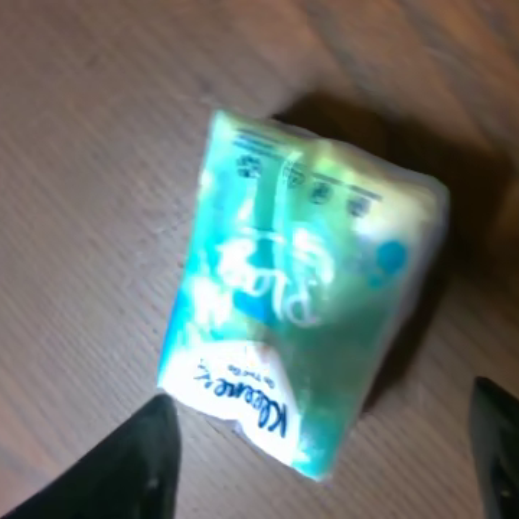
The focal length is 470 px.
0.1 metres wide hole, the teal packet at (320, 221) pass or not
yep
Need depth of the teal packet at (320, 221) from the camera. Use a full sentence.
Seen from the camera, the teal packet at (320, 221) lies at a depth of 0.086 metres.
